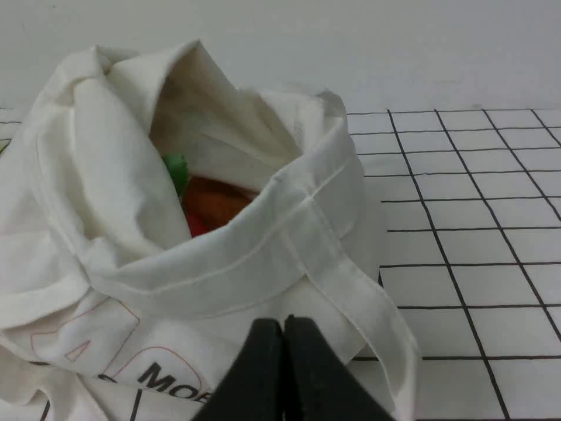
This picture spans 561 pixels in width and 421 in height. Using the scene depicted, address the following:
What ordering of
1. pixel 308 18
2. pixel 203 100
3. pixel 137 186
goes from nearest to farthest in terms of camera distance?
1. pixel 137 186
2. pixel 203 100
3. pixel 308 18

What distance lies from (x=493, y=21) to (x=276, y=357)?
499mm

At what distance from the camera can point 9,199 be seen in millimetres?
271

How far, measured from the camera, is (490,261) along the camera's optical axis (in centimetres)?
37.5

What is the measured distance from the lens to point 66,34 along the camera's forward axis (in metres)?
0.530

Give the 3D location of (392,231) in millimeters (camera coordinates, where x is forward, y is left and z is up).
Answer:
(402, -84, -16)

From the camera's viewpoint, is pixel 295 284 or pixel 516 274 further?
pixel 516 274

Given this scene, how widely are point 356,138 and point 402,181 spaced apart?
0.272 feet

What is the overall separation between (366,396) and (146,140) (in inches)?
7.27

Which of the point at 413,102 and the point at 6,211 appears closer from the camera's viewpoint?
the point at 6,211

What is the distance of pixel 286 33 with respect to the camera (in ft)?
1.695

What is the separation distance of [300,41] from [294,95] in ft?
0.792

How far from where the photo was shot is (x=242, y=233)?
21.3 cm

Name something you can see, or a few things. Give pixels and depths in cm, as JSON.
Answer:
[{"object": "red-orange vegetable", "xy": [213, 204], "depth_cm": 34.5}, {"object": "bag handle", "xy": [347, 280], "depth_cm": 24.2}, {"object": "green stem", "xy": [177, 166], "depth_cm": 29.7}]

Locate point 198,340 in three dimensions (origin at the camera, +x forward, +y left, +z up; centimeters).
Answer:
(22.6, 3.5, -5.6)

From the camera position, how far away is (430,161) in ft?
1.584

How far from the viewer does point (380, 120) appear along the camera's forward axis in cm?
55.0

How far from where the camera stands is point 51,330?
0.761ft
